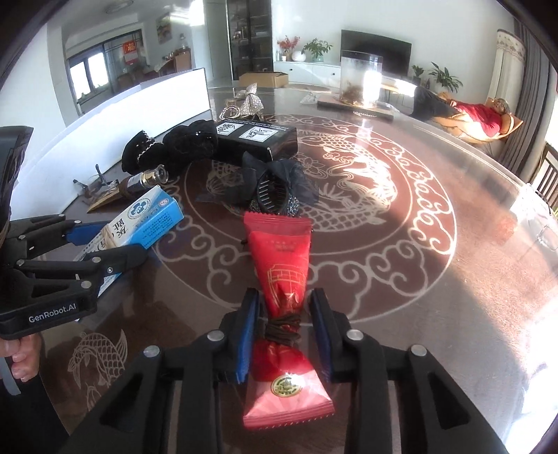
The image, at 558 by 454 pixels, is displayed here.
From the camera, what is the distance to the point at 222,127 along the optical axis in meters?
0.22

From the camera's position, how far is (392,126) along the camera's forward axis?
0.32m

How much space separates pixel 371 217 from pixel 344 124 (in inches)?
8.70

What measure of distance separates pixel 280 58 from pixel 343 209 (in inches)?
130.01

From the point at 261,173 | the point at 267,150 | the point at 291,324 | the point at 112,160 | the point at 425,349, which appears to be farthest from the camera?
the point at 112,160

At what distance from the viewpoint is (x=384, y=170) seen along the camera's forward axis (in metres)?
0.22

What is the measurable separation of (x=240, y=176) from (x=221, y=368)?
188mm

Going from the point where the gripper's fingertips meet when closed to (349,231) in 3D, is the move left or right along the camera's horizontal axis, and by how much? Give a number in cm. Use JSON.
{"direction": "right", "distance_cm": 5.3}

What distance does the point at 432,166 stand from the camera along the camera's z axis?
0.24 meters

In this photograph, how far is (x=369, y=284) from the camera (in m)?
0.14

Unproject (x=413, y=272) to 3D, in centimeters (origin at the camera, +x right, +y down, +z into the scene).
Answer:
(9.9, 2.5, 14.0)

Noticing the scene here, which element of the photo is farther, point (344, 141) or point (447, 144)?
point (447, 144)

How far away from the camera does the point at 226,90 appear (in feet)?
1.72

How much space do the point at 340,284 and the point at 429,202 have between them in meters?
0.15

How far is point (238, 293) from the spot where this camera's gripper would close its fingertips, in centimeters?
3.1

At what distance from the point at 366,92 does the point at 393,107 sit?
4.07 inches

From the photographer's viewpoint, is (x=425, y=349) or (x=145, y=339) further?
(x=145, y=339)

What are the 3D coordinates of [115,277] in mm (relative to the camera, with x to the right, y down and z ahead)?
(-139, 31, 138)

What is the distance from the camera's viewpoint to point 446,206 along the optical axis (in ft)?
0.61

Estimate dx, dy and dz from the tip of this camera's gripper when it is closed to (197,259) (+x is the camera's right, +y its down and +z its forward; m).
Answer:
(-0.064, -0.022, 0.022)

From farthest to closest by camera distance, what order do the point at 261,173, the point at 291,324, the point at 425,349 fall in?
the point at 261,173 > the point at 291,324 > the point at 425,349

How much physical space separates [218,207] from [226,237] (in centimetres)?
3.7

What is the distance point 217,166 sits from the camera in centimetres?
23.0

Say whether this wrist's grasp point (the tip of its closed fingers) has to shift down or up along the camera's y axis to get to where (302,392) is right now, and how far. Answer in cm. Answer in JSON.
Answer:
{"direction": "down", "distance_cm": 2.7}

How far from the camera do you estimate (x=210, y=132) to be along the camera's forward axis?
17.7 centimetres

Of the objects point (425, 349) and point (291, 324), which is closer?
point (425, 349)

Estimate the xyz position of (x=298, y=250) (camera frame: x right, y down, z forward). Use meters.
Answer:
(0.008, 0.006, 0.116)
